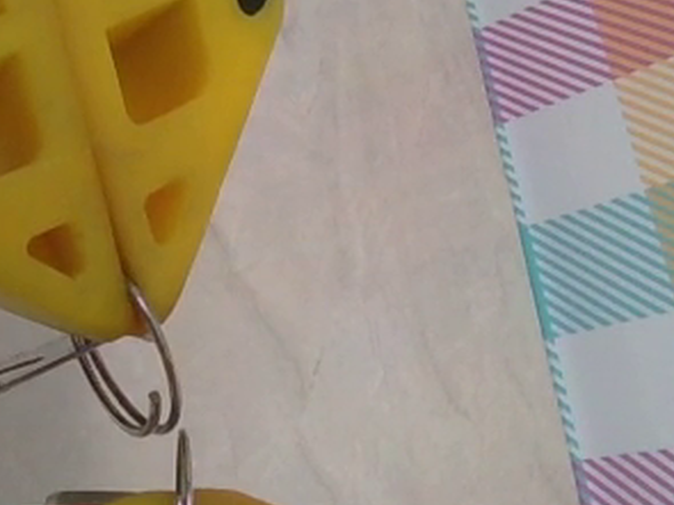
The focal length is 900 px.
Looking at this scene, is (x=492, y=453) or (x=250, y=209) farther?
(x=492, y=453)

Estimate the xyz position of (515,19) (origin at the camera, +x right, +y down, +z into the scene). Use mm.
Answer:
(143, -191, 762)

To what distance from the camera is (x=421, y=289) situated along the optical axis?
1.831ft

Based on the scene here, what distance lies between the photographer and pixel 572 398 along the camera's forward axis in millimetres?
691

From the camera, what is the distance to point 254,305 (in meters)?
0.434

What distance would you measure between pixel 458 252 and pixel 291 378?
205mm

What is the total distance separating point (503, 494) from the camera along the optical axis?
22.13 inches

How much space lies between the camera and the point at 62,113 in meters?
0.077

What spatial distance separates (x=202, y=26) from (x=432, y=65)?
59.3cm

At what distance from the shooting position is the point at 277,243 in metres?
0.462

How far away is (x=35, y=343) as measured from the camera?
0.328 m

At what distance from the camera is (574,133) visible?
71.8cm

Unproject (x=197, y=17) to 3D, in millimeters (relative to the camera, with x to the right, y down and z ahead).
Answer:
(-13, -22, 84)

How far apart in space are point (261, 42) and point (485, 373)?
518 mm

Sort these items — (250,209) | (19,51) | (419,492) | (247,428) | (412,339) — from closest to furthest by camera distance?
(19,51) → (247,428) → (250,209) → (419,492) → (412,339)

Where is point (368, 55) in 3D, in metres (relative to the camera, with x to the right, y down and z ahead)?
(0.020, -0.128, 0.593)

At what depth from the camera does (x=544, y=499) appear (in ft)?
1.969

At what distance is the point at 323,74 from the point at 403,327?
0.515ft

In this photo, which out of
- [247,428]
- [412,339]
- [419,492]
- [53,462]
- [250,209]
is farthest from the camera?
[412,339]

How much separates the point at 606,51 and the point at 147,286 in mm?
680

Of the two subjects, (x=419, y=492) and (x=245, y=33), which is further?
(x=419, y=492)

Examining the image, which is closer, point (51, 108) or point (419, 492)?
point (51, 108)

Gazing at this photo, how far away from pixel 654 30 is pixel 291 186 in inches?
13.83
